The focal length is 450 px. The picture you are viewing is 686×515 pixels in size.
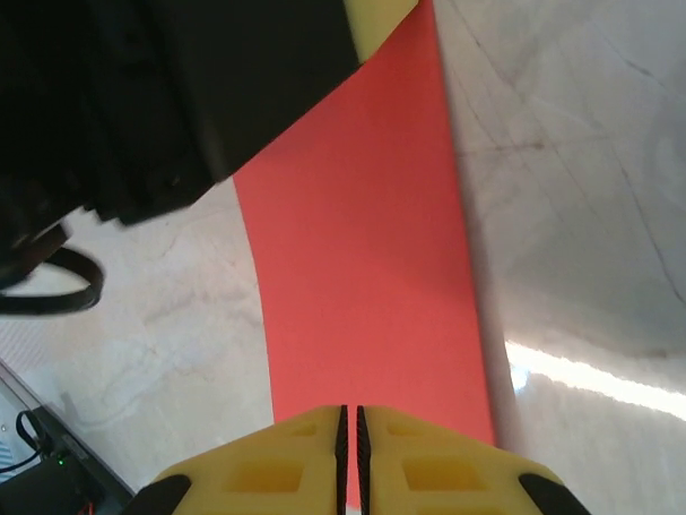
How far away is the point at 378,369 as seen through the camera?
15.1 cm

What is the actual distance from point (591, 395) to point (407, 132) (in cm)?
8.2

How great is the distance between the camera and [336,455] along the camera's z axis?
6.9cm

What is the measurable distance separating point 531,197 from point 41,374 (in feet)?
1.620

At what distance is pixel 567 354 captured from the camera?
0.361 feet

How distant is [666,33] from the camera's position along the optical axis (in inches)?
3.27

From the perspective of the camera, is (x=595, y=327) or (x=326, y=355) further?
(x=326, y=355)

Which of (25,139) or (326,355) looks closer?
(25,139)

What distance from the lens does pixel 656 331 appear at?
9.7 cm

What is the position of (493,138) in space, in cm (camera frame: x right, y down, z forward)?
(3.7, -2.9, 10.8)

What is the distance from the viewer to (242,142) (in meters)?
0.081

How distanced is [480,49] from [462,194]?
3.5cm

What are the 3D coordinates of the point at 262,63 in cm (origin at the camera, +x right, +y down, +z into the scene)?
(-1.4, -3.4, 7.9)

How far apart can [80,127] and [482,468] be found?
8.6 centimetres

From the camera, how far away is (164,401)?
0.268 meters

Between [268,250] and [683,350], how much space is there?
5.12 inches

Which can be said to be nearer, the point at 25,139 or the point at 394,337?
the point at 25,139

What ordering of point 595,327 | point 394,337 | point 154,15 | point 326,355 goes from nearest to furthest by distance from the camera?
point 154,15, point 595,327, point 394,337, point 326,355

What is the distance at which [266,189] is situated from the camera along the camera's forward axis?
16.4cm

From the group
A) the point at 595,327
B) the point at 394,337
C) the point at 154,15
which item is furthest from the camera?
the point at 394,337

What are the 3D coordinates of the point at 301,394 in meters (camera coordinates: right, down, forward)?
(-0.017, 0.056, 0.182)

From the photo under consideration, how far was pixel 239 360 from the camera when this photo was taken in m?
0.205

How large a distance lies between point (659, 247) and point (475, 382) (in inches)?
2.36
